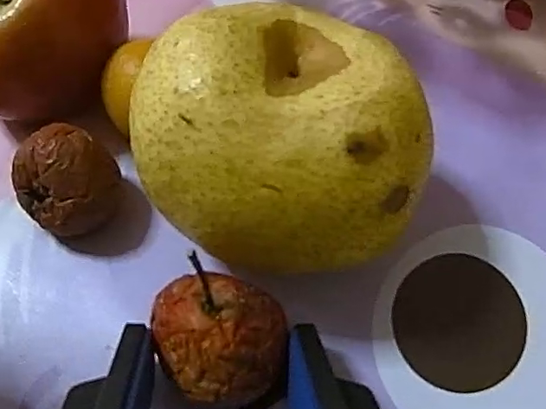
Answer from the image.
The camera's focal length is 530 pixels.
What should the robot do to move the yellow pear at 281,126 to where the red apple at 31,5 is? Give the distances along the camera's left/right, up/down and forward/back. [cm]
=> left 7cm, up 4cm and forward 4cm
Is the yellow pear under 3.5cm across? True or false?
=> false
